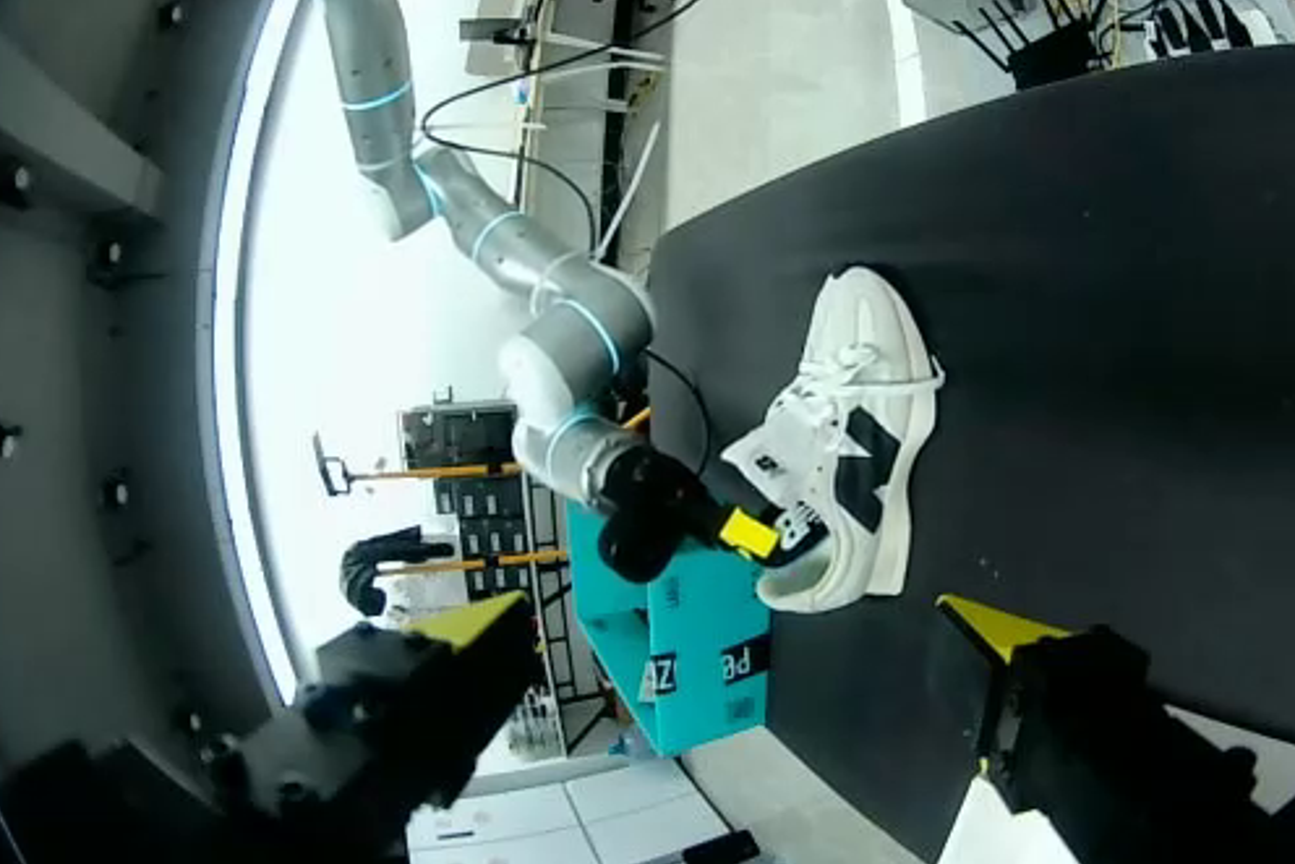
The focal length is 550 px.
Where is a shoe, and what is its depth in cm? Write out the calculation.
Pixel: (836, 439)
Opposite edges: (796, 610), (861, 268)
Size in pixels = √((861 - 796)² + (610 - 268)²) = 348 px
Real size ≈ 28.3 cm
Depth = focal length · real size / size in pixels = 550 · 28.3 / 348 = 44.7 cm
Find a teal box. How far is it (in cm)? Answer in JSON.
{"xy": [680, 640], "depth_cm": 58.7}
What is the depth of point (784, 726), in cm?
63.1
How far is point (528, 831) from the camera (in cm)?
234.4
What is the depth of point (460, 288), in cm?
290.7
